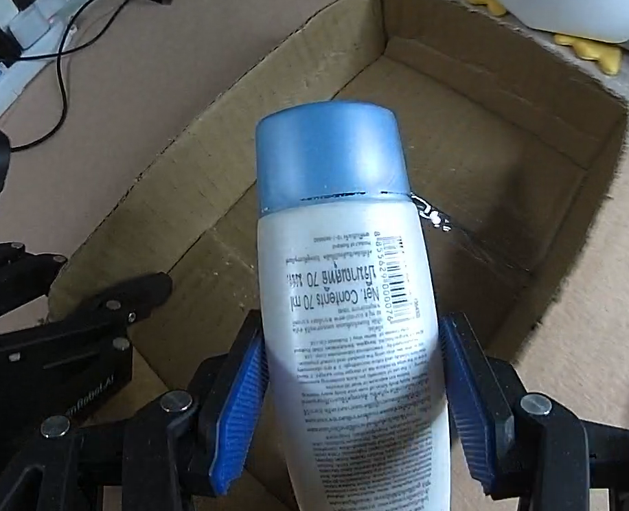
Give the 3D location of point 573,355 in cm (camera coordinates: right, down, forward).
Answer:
(12.9, 5.4, 18.3)

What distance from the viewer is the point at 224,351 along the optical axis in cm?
21.0

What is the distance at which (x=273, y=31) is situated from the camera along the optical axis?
289 mm

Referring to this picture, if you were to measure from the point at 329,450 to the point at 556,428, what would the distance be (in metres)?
0.054

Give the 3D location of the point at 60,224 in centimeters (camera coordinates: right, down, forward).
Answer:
(-18.3, -1.7, 26.4)

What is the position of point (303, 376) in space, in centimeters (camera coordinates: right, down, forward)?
(-0.3, 2.9, 10.0)

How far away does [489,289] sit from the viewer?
19.7 cm

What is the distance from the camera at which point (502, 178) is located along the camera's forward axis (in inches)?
8.40

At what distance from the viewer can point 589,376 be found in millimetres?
177

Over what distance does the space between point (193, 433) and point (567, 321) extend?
190 mm

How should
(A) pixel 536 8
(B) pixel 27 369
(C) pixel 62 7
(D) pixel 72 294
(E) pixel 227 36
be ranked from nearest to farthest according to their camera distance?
1. (B) pixel 27 369
2. (D) pixel 72 294
3. (A) pixel 536 8
4. (E) pixel 227 36
5. (C) pixel 62 7

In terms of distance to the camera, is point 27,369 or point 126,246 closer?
point 27,369

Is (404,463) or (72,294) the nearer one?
(404,463)

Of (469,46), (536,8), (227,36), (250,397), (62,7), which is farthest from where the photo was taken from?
(62,7)

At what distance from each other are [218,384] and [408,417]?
4.6 cm

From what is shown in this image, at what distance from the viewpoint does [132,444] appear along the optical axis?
68mm

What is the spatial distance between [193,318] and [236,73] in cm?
17.4

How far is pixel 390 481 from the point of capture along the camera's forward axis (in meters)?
0.097

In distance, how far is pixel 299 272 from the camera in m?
0.102

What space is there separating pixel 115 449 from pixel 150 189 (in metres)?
0.143

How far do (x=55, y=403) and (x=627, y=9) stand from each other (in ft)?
1.200

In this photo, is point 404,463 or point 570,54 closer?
point 404,463

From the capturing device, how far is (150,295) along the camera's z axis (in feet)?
0.666
